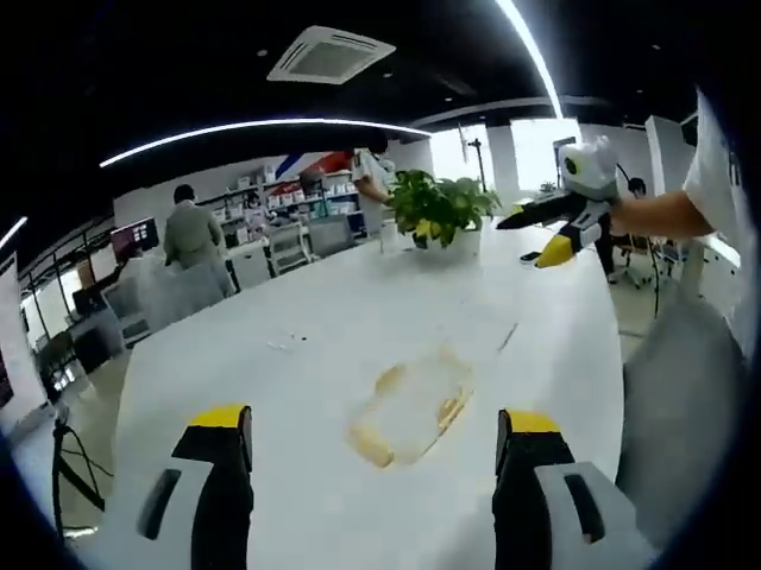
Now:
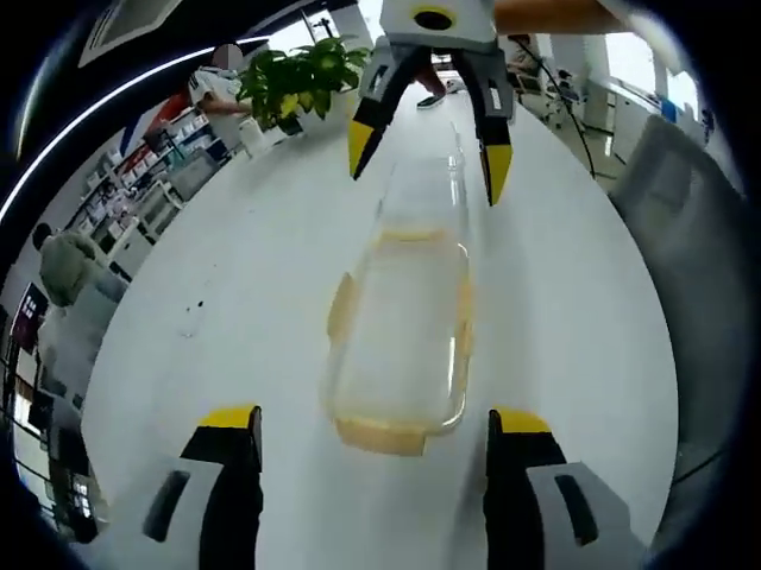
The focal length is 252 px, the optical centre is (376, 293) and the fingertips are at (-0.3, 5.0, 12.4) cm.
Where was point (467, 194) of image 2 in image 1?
[506, 346]
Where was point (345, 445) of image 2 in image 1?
[356, 454]
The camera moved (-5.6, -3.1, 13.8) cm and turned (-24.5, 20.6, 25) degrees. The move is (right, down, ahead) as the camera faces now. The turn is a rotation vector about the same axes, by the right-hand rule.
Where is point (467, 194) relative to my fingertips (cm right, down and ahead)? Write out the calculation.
Match in image 1: (506, 346)
Lens distortion: too large to triangulate
Depth by eye ≈ 28.5 cm
Right of the camera ≈ 11.6 cm
Down from the camera ≈ -12.6 cm
Offset = (right, down, depth) - fingertips = (11.6, -12.6, 28.5) - (-0.3, 5.0, 12.4) = (11.9, -17.6, 16.1) cm
Would the fingertips close on that exact spot? no
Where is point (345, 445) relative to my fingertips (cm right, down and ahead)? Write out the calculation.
Match in image 1: (356, 454)
Lens distortion: large, but it mostly cancels out here
With the camera's turn undone = (356, 454) rotated by (24.5, -20.6, -25) degrees = (314, 348)
Disparity in y = 348 - 445 = -97 px
Pixels from centre = 348 - 293 = 55 px
Depth = (focal length × move down - pixels from centre × move ahead) / disparity = (252 × (-3.1) - 55 × 13.8) / (-97) = (-781.2 - 759) / (-97) = -1540.2 / (-97) = 15.9 cm
Right of the camera ≈ -2.3 cm
Down from the camera ≈ 11.1 cm
Offset = (right, down, depth) - fingertips = (-2.3, 11.1, 15.9) - (-0.3, 5.0, 12.4) = (-2.0, 6.1, 3.5) cm
Would the fingertips close on that exact spot? no
